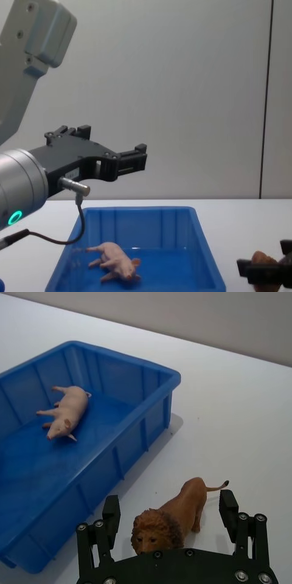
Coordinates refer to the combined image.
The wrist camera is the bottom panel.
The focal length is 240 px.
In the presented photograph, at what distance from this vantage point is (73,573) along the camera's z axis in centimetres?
19.4

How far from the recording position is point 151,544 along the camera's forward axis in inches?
5.68

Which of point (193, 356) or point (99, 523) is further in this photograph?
point (193, 356)

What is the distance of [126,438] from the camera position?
22.8 cm

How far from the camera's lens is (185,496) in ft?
0.607

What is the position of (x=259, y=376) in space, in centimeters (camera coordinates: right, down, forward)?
(19.3, -10.5, 39.3)

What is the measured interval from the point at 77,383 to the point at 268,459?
28.3 centimetres

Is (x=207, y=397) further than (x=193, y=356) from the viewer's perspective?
No

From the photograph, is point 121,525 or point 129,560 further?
point 121,525

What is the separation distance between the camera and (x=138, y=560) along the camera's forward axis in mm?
116

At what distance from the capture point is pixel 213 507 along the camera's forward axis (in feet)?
0.755

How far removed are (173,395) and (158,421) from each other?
0.098 meters

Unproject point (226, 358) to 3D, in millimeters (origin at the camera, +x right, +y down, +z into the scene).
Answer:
(151, -149, 438)

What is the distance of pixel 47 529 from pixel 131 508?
0.259ft

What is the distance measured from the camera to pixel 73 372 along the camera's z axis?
35.2 cm

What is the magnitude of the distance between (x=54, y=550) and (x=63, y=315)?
0.586 m

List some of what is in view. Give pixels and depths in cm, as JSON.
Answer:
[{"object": "lion", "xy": [183, 506], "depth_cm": 18.0}]

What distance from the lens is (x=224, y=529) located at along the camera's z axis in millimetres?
214
